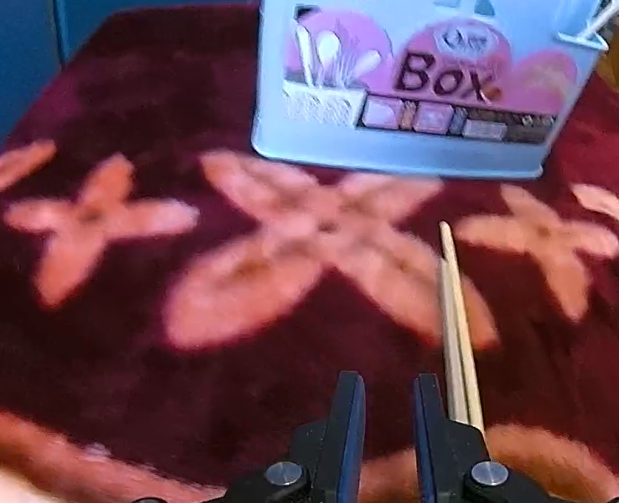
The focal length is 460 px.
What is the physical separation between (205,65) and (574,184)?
0.290 m

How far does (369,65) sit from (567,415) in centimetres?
18.7

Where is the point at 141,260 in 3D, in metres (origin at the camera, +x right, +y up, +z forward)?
(-0.076, -0.003, 0.195)

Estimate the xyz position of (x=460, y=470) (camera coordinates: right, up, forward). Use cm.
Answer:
(2.7, -4.1, 7.5)

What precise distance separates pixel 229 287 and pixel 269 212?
0.050 m

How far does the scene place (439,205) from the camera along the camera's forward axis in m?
0.237

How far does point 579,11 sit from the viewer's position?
0.710 ft

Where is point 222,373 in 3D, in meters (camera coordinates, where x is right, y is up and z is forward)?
(-0.033, -0.044, 0.162)

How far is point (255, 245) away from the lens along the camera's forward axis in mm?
207

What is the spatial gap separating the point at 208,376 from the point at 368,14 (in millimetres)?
171

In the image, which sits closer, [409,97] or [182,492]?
[182,492]

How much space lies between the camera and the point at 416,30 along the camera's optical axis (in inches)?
7.70

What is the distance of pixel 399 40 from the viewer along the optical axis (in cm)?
20.1

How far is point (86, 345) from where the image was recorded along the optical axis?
16.2cm

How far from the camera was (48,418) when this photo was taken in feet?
0.462

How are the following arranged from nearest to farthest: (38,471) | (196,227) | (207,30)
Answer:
(38,471)
(196,227)
(207,30)

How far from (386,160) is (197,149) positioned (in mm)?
111

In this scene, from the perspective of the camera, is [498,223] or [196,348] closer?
[196,348]

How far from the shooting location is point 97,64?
1.098 feet

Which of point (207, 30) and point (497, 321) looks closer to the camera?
point (497, 321)

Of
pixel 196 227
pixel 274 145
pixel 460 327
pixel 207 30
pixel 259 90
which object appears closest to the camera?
pixel 460 327

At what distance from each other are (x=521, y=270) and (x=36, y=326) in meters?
0.224

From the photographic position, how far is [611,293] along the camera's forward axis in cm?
19.9
